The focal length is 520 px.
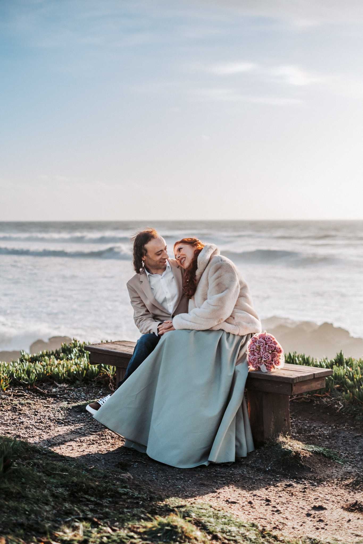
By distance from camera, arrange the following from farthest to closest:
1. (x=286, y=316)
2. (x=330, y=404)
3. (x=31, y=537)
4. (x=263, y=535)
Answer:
1. (x=286, y=316)
2. (x=330, y=404)
3. (x=263, y=535)
4. (x=31, y=537)

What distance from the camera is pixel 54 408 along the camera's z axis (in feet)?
16.6

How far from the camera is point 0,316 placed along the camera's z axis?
12.3 meters

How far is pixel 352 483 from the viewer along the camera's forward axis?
11.3ft

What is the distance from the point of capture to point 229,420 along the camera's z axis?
146 inches

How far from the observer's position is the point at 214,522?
2504 mm

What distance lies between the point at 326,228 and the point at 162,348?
41.7 metres

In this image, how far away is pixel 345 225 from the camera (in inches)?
2007

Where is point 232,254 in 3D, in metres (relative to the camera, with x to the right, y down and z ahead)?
(2.71, -0.96, 28.17)

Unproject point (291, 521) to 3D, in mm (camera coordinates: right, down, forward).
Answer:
(591, 1337, 2811)

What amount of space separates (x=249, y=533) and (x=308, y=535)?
0.34 meters

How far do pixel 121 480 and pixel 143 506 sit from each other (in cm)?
44

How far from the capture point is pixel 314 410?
4.92m

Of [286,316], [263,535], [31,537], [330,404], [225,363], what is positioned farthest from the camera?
[286,316]

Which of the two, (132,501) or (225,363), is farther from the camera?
(225,363)

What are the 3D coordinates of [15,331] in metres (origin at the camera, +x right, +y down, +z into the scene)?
(-3.46, 1.25, 10.97)

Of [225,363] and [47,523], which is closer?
[47,523]

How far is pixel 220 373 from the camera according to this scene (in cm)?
383

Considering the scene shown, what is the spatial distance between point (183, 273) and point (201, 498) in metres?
2.03

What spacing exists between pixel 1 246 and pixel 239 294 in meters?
33.0

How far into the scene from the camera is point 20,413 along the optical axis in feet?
15.9

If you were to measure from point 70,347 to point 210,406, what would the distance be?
3999 mm

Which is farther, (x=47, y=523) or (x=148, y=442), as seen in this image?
(x=148, y=442)
